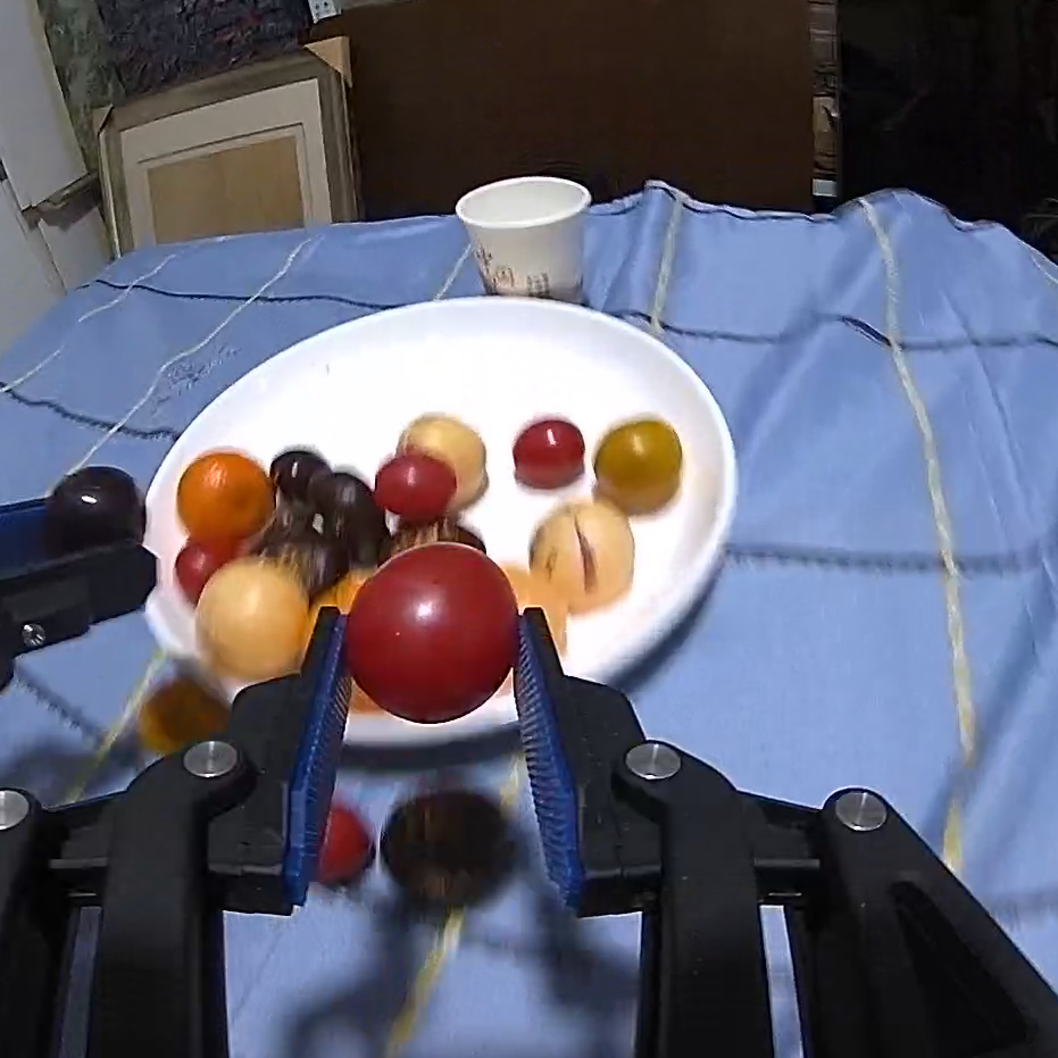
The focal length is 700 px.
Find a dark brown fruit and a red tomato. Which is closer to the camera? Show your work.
Dark brown fruit: at (444, 832), depth ≈ 18.1 cm
Red tomato: at (431, 630), depth ≈ 10.6 cm
Compare the depths: 10.6 < 18.1
Closer to the camera: red tomato
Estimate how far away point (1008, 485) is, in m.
0.24
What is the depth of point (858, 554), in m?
0.24
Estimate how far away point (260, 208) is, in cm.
130.2
